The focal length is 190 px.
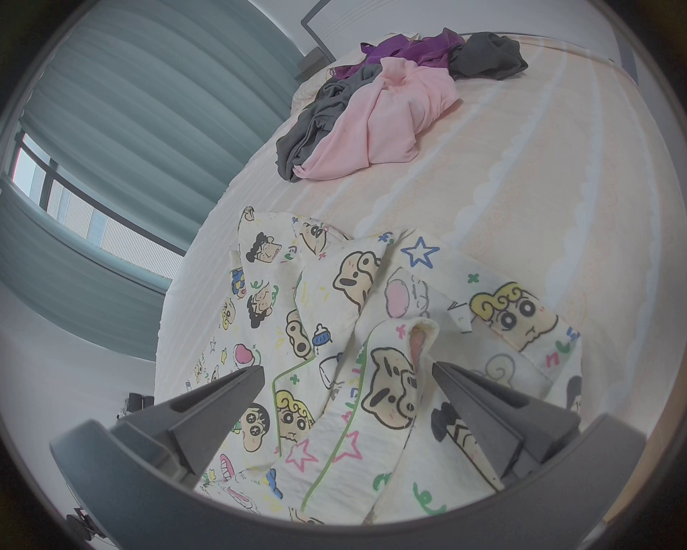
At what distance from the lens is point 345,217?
7.79 inches

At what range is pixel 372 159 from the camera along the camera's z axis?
7.94 inches

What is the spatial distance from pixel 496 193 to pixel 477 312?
0.322ft

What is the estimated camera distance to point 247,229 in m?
0.25

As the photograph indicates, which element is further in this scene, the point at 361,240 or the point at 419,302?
the point at 361,240

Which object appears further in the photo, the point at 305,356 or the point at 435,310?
the point at 305,356

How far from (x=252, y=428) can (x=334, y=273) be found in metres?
0.17

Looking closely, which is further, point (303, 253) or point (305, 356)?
point (303, 253)

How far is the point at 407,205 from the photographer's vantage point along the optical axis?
15.9 centimetres

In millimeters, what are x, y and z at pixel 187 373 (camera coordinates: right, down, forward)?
(-350, 221, 308)

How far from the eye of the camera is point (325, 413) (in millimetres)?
123

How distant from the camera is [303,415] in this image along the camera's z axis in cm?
12.7

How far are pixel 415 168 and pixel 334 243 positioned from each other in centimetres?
11.8

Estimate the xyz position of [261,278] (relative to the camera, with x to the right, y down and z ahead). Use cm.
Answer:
(-10.4, 0.4, 22.3)

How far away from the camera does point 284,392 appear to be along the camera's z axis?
13.5 cm

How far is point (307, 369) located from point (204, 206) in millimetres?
1611

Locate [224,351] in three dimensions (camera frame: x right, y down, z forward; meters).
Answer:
(-0.178, 0.115, 0.236)

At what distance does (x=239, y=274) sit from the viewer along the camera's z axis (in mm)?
262

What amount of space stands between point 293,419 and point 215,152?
5.307ft

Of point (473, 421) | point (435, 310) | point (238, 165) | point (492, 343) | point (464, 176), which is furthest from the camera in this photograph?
point (238, 165)

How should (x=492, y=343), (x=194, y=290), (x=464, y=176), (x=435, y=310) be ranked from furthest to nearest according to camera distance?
(x=194, y=290) → (x=464, y=176) → (x=435, y=310) → (x=492, y=343)

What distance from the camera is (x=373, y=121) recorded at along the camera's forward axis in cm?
17.3

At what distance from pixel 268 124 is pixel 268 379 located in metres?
1.65
